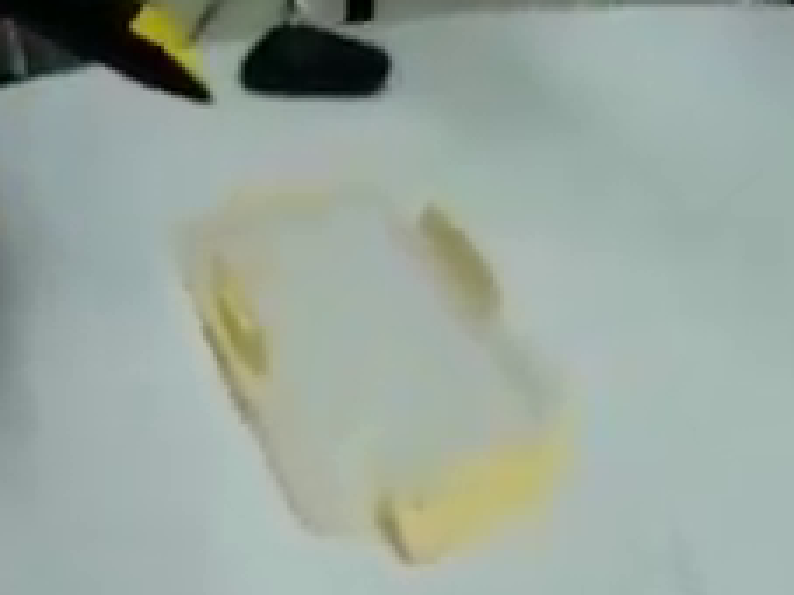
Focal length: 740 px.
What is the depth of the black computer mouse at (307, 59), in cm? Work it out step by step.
Physical size: about 9.8 cm
Edge pixels: (243, 59), (390, 59)
Apparent size = 390 - 243 = 147 px
Depth = focal length * physical size / apparent size = 740 * 9.8 / 147 = 49.3 cm
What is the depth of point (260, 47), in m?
0.477
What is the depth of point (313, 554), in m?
0.226
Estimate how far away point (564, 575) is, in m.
0.220
